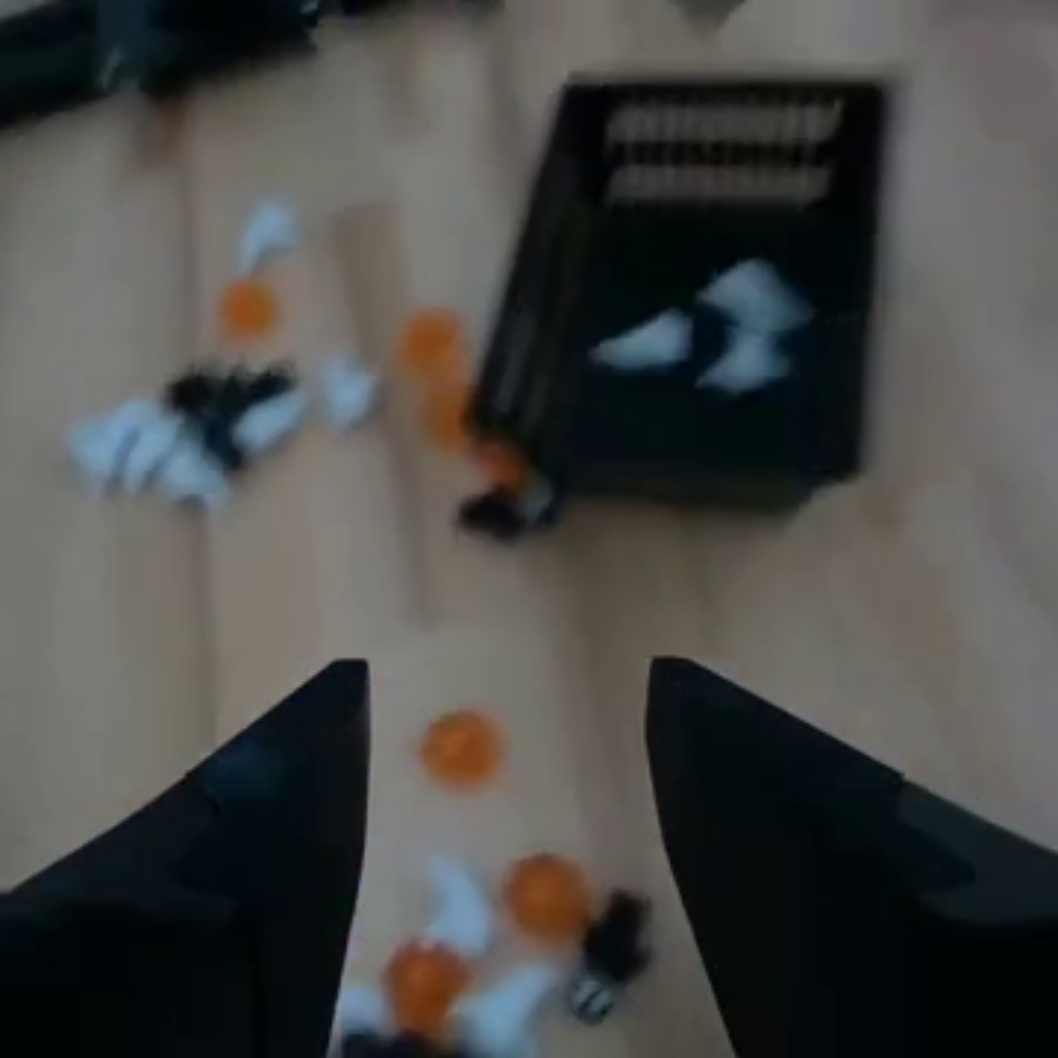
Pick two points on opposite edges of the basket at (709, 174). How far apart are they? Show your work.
Actual size ≈ 14.4 cm
Edge pixels: (661, 497), (692, 80)
Size in the image = √((692 - 661)² + (497 - 80)²) = 418 px
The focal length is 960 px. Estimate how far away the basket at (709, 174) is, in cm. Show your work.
Distance from the camera = focal length · actual size / size in the image = 960 · 14.4 / 418 = 33.1 cm
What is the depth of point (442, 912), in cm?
26.9
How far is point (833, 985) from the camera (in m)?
0.068
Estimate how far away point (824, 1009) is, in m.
0.069
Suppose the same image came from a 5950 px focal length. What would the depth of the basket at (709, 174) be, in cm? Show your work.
Distance from the camera = focal length · actual size / size in the image = 5950 · 14.4 / 418 = 205.0 cm
